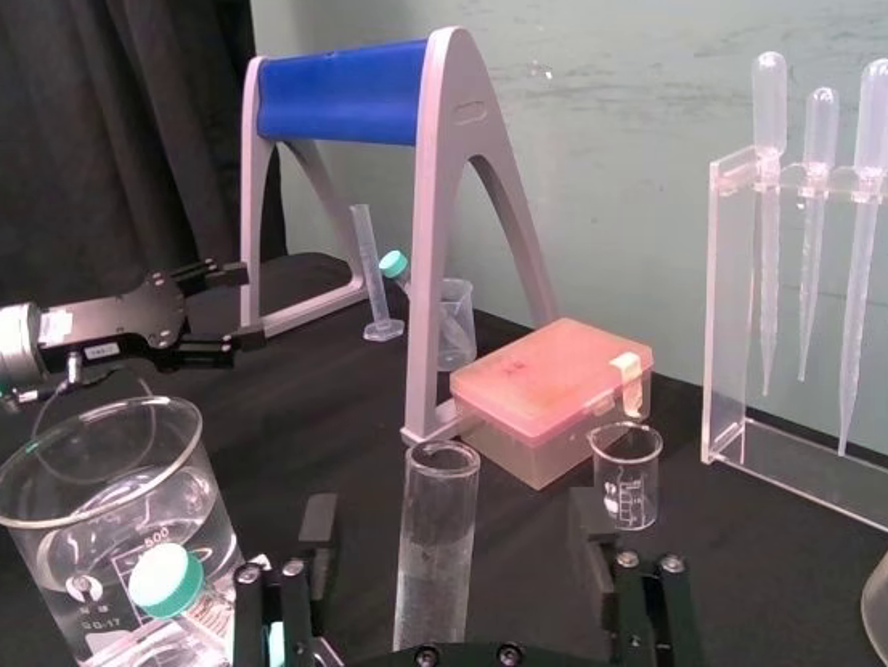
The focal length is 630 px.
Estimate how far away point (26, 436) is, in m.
0.556
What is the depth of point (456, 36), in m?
0.388
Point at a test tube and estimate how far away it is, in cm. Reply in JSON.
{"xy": [440, 474], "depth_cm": 14.3}
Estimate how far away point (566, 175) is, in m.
0.849
